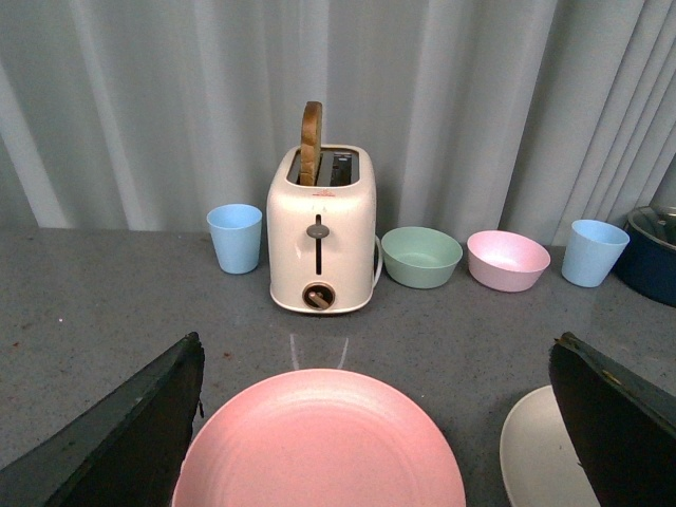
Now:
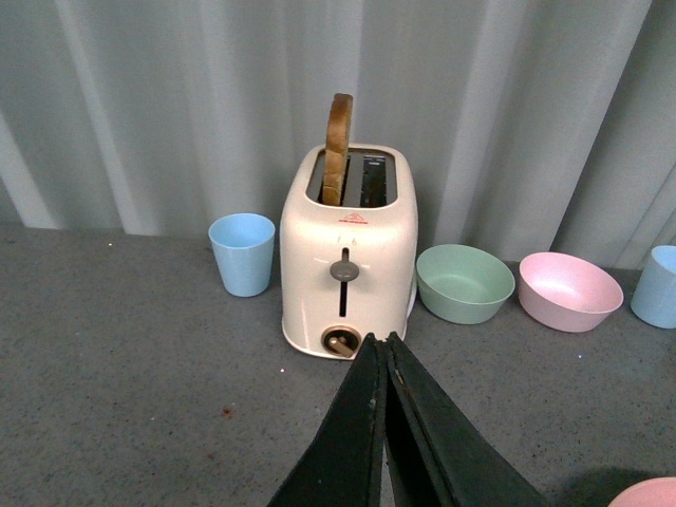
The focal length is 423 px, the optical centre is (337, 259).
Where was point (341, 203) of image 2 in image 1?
[315, 184]
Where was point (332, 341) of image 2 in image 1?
[311, 295]
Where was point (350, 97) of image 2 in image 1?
[320, 104]
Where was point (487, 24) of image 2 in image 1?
[427, 45]
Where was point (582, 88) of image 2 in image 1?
[505, 93]
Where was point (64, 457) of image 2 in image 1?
[97, 388]
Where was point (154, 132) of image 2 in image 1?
[157, 139]
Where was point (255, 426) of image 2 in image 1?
[250, 363]
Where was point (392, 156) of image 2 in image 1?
[356, 152]
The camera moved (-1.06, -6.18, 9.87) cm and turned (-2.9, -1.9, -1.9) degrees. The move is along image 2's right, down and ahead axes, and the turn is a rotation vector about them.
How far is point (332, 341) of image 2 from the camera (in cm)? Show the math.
Match in image 1: (311, 295)
Lens distortion: small
Without the rotation = (311, 295) rotated by (2.9, 1.9, 1.9) degrees = (324, 273)
Shift in y = 273 − 341 = -68 px
Pixels from centre = 273 − 259 = 14 px
Depth = (focal length × move down − pixels from centre × move ahead) / shift = (423 × (-6.18) − 14 × 9.87) / (-68) = (-2614.14 − 138.18) / (-68) = -2752.32 / (-68) = 40.5 cm
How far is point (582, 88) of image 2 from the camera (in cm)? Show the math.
Match in image 1: (505, 93)
Lens distortion: small
Without the rotation = (505, 93) rotated by (2.9, 1.9, 1.9) degrees = (531, 71)
Shift in x = 531 − 582 = -51 px
Pixels from centre = 531 − 337 = 194 px
Depth = (focal length × move right − pixels from centre × move ahead) / shift = (423 × (-1.06) − 194 × 9.87) / (-51) = (-448.38 − 1914.78) / (-51) = -2363.16 / (-51) = 46.3 cm
